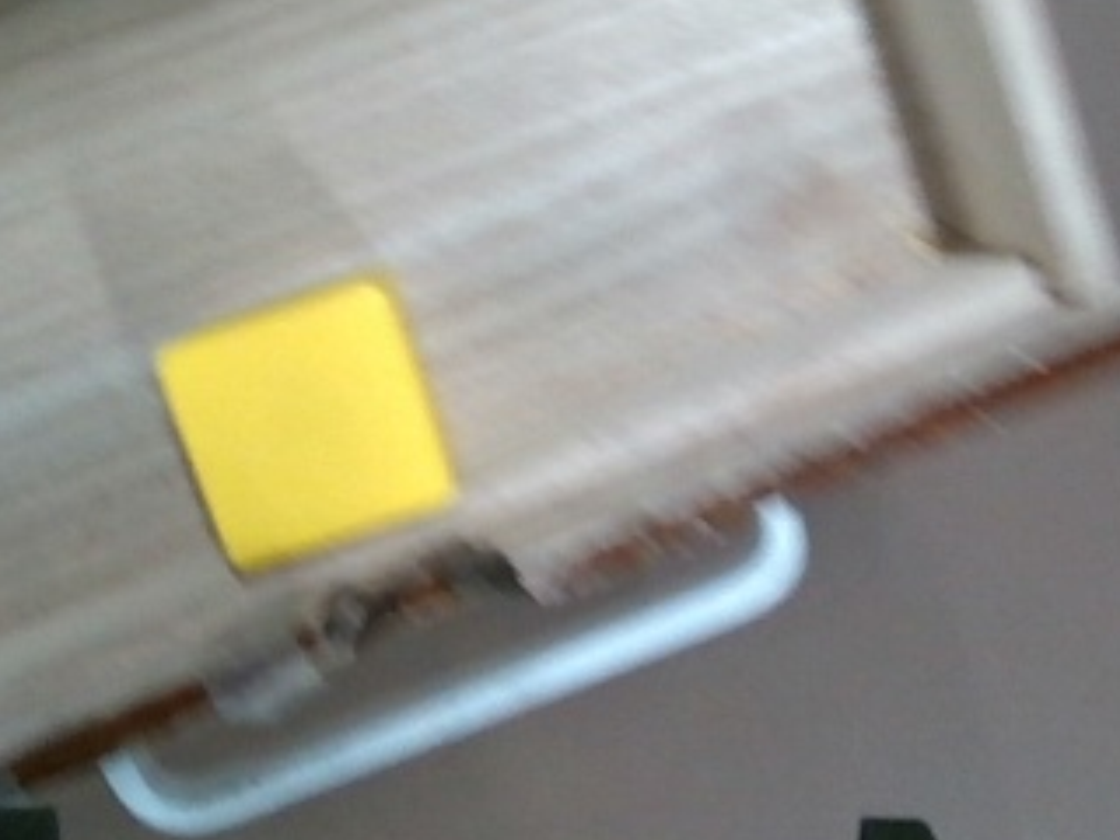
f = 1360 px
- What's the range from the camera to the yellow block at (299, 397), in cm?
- 28.4cm
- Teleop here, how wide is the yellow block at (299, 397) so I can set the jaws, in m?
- 0.052m
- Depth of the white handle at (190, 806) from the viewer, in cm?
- 29.9cm
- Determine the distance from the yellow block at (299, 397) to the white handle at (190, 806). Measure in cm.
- 9.7cm
